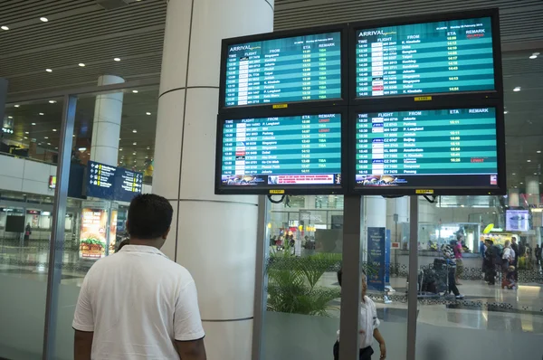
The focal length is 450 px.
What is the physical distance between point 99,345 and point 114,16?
8.77 meters

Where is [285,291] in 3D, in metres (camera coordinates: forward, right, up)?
(3.57, 0.11, -0.88)

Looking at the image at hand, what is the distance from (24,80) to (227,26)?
12.9 meters

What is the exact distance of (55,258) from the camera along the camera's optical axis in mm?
4934

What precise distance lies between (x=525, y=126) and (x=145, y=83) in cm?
562

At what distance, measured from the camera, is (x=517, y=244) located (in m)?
3.30

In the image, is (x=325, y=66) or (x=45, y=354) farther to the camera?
(x=45, y=354)

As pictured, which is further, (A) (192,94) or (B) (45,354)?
(B) (45,354)

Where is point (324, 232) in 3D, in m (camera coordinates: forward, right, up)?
(3.61, 0.42, -0.41)

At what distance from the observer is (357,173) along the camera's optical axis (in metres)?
2.21

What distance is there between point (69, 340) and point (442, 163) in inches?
174

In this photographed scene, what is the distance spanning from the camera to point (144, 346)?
1682 mm

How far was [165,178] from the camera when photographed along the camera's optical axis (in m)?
3.18

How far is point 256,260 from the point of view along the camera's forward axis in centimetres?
341

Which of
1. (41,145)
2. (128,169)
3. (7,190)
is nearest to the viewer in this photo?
(7,190)

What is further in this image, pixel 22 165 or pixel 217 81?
pixel 22 165

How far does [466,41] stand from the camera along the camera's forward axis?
2.16m

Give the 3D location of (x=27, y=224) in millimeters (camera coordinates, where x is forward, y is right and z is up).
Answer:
(6180, -3314, -609)

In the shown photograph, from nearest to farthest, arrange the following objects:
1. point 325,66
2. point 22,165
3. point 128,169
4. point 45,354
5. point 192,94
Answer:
point 325,66 < point 192,94 < point 45,354 < point 22,165 < point 128,169

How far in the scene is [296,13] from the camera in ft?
28.8

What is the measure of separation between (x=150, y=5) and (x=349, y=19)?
3.89 meters

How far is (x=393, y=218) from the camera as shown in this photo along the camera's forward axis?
3543 mm

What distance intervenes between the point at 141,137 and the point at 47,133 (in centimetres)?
312
